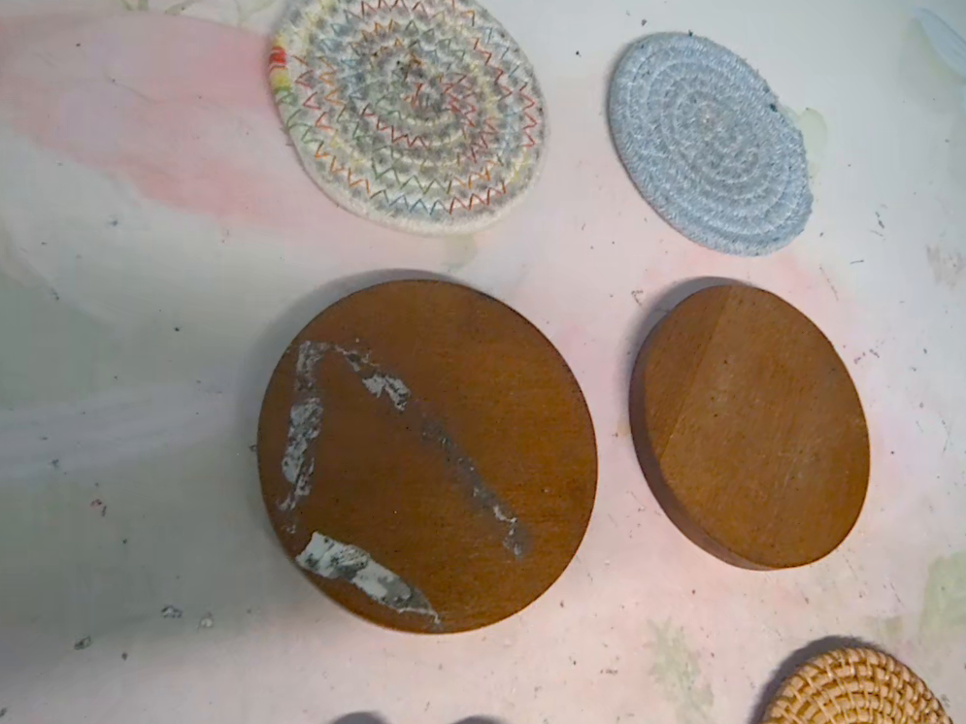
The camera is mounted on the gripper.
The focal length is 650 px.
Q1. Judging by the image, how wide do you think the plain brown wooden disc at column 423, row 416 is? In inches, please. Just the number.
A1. 4.2

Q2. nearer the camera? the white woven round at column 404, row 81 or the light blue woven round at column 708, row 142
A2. white woven round

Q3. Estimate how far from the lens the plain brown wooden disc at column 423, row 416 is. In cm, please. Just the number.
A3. 21.0

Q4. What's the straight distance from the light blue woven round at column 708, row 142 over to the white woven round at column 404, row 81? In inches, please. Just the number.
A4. 5.5

